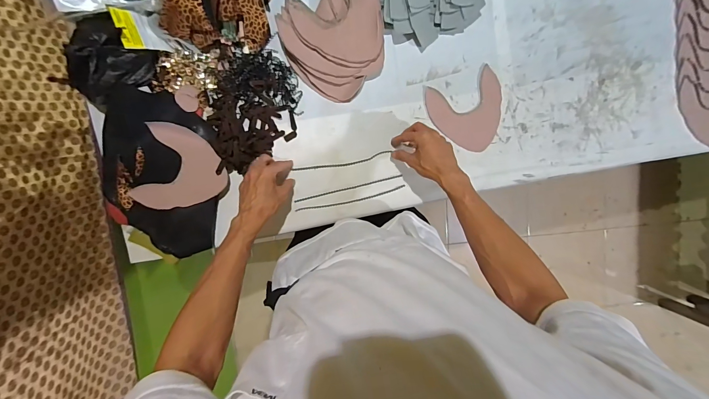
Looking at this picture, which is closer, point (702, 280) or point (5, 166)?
point (5, 166)

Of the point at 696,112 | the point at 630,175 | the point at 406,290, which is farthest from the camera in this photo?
the point at 630,175

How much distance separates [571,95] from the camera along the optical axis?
68.6 cm

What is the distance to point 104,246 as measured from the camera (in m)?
0.708

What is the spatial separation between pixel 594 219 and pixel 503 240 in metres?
1.514

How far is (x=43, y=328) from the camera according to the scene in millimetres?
555

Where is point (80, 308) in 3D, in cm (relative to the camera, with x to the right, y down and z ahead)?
(-56.7, 22.5, 64.2)

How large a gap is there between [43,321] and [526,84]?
1050 mm

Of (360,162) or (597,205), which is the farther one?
(597,205)

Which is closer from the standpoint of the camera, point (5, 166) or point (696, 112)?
point (5, 166)

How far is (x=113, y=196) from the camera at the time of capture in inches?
24.30

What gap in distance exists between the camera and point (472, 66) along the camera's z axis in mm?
663

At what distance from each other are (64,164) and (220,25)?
428 mm

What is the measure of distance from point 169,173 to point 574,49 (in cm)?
89.5

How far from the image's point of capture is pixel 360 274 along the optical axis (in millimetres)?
374

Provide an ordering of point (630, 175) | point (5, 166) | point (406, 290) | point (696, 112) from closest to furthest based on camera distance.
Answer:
point (406, 290) → point (5, 166) → point (696, 112) → point (630, 175)

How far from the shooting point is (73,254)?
0.641 m

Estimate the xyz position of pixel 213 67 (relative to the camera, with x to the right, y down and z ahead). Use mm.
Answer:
(-271, -254, 599)

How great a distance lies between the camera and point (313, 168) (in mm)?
657

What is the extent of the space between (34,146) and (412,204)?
736mm

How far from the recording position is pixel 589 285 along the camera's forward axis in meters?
1.578

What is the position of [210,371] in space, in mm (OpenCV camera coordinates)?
(-169, 203, 366)

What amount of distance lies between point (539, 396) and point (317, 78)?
599 millimetres
